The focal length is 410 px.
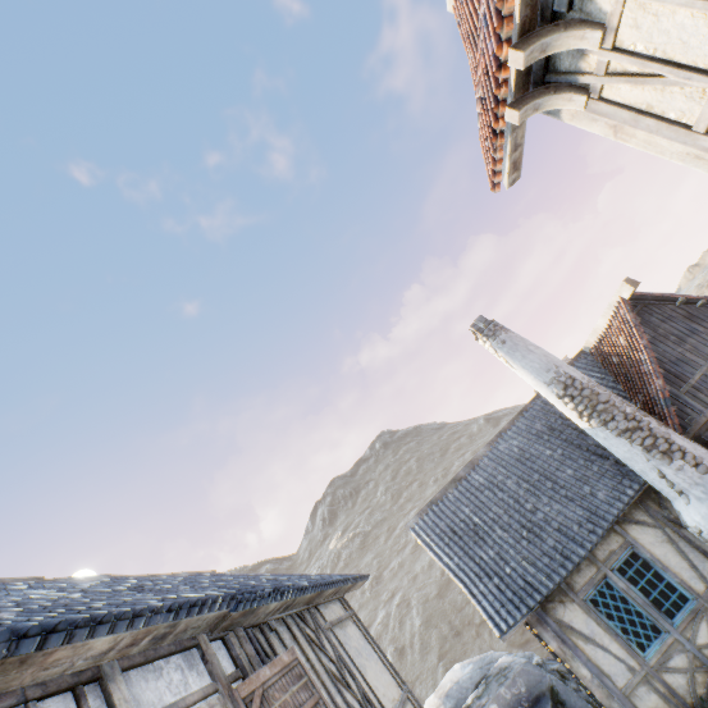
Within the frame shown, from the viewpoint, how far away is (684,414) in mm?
9220

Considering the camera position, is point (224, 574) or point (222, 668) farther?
point (224, 574)

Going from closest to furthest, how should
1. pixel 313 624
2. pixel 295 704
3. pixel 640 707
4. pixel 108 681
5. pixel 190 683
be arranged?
pixel 108 681 < pixel 190 683 < pixel 295 704 < pixel 313 624 < pixel 640 707

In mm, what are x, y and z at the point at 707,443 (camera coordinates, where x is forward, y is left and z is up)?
(9045, -7424, -1896)

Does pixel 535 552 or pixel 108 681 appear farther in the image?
pixel 535 552

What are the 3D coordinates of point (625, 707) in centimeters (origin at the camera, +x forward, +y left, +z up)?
(798, -505, -662)

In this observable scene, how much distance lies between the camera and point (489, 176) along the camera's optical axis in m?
5.05

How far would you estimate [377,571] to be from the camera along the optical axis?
6380 cm

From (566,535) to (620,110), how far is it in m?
8.61

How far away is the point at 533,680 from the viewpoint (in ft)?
32.6

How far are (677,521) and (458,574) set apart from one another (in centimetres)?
479

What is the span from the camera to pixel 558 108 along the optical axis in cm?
398

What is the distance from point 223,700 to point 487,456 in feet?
32.0

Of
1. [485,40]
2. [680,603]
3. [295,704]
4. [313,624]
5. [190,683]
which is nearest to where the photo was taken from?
[190,683]

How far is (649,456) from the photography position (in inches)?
342

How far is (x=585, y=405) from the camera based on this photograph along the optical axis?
939cm

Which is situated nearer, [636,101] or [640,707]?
[636,101]

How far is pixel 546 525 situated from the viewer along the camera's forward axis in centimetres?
967

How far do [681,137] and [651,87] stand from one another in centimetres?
48

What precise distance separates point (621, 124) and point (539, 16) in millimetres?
1209

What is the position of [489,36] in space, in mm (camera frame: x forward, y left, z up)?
(3851, -1246, 2949)

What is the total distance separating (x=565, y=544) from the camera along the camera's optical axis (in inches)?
359

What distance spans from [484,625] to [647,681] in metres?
33.1
